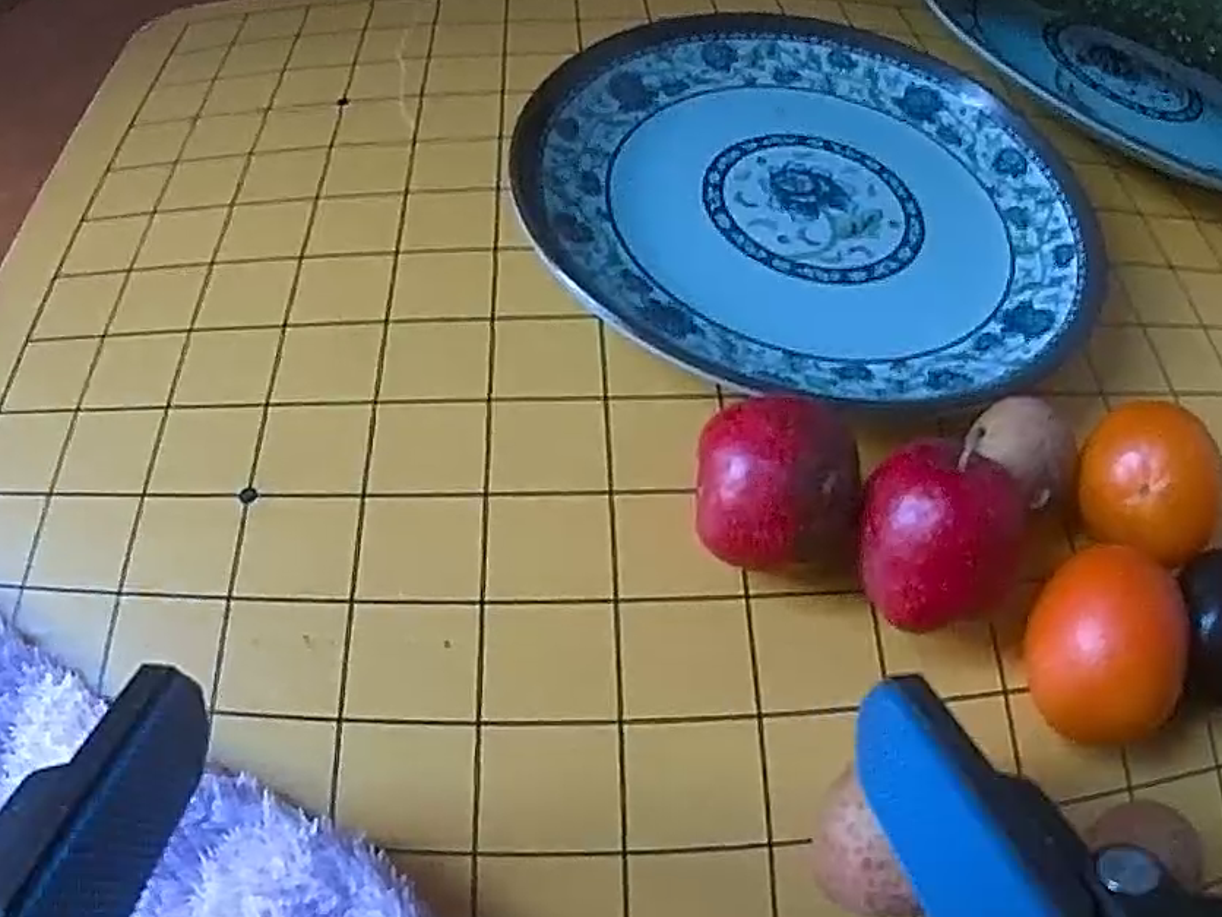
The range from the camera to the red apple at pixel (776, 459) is 13.8 centimetres.
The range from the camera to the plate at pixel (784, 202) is 20.9 centimetres.
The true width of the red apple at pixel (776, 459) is 2.7 centimetres.
